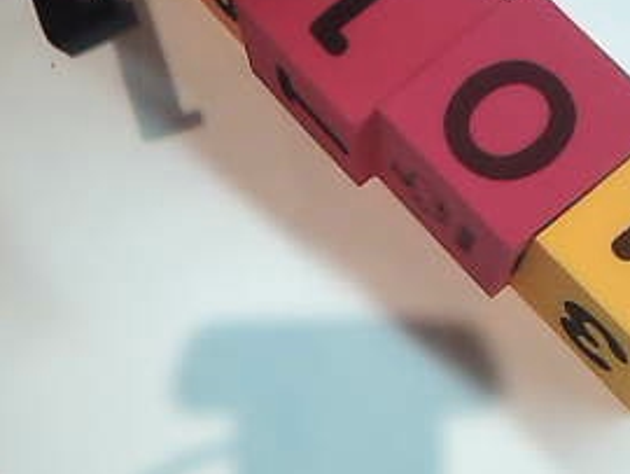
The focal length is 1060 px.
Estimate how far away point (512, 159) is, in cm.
25.8
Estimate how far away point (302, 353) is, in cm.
31.0
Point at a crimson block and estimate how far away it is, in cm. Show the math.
Pixel: (523, 115)
Edge pixels: (421, 217), (595, 45)
Span in the image = √((595 - 421)² + (217 - 45)²) = 245 px
Real span ≈ 6.2 cm
Depth = focal length × real span / span in the image = 1060 × 6.2 / 245 = 26.8 cm
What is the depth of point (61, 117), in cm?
33.4
